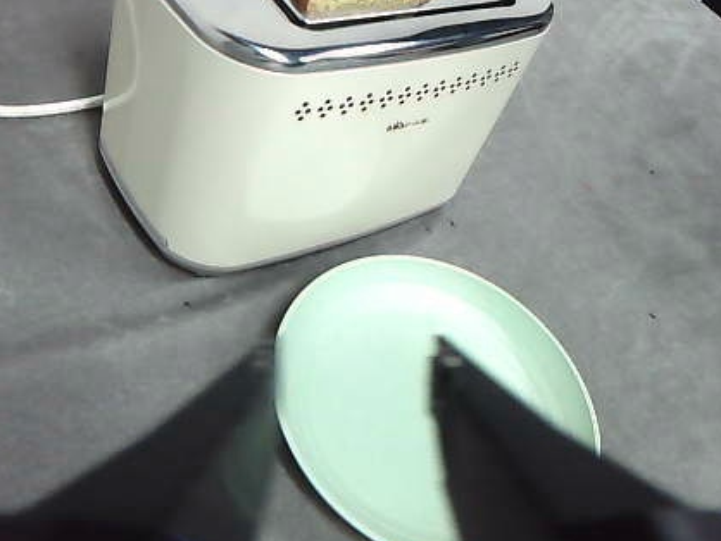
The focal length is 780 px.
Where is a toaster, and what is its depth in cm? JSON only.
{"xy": [271, 133], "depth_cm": 39.7}
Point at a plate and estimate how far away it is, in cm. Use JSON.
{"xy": [361, 328], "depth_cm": 49.2}
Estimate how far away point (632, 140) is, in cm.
76.2
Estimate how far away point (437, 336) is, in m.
0.51
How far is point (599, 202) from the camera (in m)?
0.67
